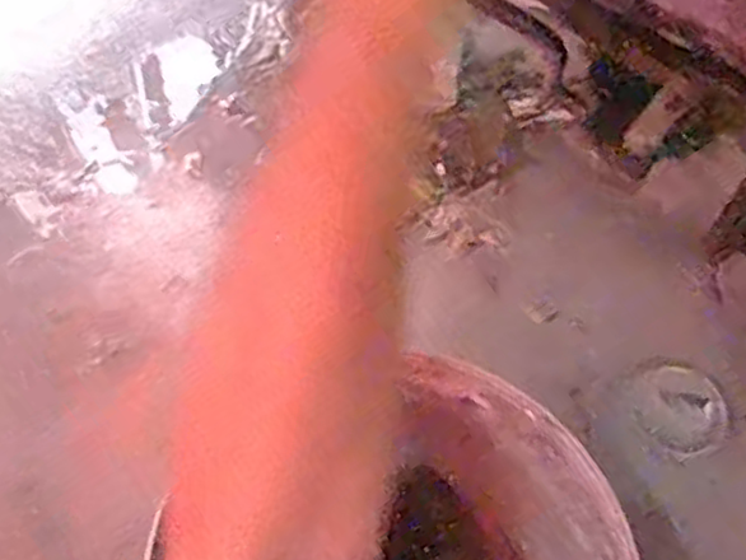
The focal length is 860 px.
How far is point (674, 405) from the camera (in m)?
0.88
